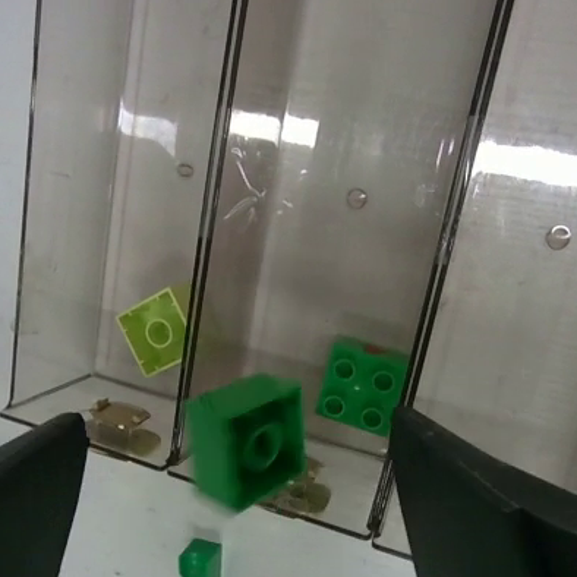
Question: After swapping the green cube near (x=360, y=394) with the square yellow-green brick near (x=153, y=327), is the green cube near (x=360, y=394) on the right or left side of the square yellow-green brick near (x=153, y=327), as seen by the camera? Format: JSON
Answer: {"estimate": "left"}

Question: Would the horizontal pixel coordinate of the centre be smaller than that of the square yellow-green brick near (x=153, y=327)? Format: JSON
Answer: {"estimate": "no"}

